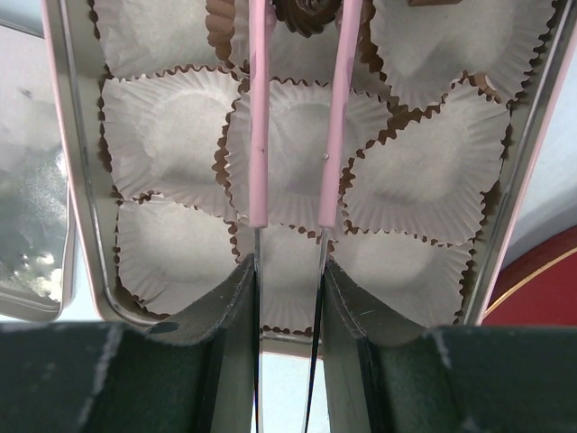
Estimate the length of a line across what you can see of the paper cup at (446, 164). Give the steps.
True span ~ 5.5 cm
Endpoints: (374, 146), (497, 178)
Span in the image = sqrt((497 - 374)**2 + (178 - 146)**2) = 127 px
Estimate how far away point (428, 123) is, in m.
0.161
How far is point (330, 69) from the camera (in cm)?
16.2
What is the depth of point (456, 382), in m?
0.031
